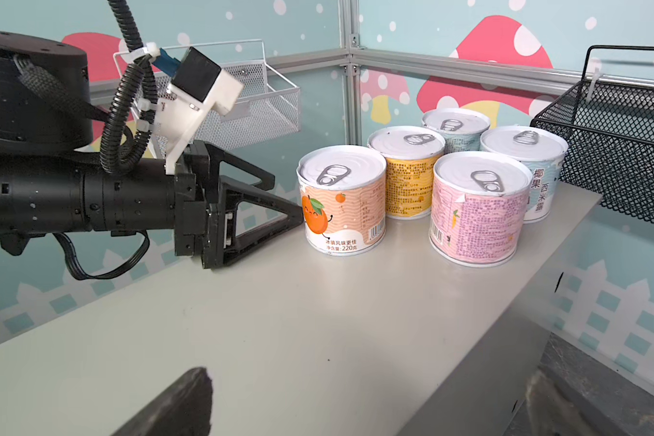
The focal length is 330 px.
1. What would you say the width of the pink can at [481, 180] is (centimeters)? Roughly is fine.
7 centimeters
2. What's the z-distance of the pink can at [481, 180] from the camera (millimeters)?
249 millimeters
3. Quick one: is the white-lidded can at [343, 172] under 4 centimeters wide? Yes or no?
no
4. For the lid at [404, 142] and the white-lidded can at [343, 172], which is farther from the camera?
the lid
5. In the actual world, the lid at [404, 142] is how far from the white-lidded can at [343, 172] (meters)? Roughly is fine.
0.08 meters
